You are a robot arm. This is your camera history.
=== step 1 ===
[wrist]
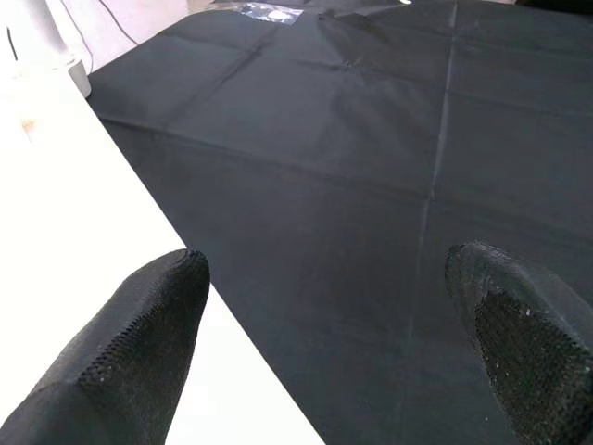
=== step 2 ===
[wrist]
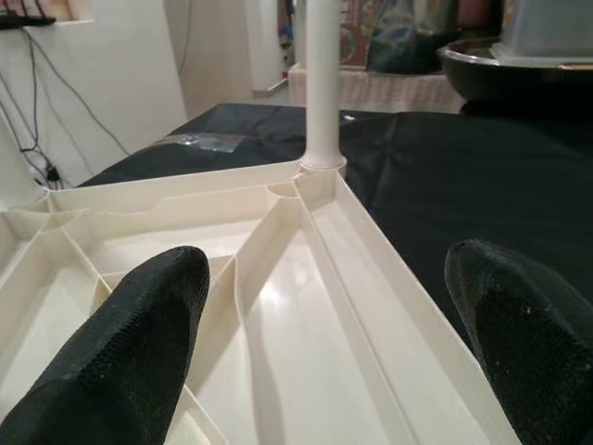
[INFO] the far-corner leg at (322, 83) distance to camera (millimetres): 361
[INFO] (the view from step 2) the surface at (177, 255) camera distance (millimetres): 90
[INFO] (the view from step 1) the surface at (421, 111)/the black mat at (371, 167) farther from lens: surface at (421, 111)
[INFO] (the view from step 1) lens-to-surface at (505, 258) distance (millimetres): 83
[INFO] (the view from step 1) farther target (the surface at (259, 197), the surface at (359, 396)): surface at (259, 197)
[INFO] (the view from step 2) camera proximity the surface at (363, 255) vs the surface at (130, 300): surface at (130, 300)
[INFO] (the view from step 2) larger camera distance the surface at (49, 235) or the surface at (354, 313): surface at (49, 235)
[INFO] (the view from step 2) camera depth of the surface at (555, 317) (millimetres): 63
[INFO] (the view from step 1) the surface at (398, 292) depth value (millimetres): 235
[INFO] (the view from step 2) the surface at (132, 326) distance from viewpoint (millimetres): 65
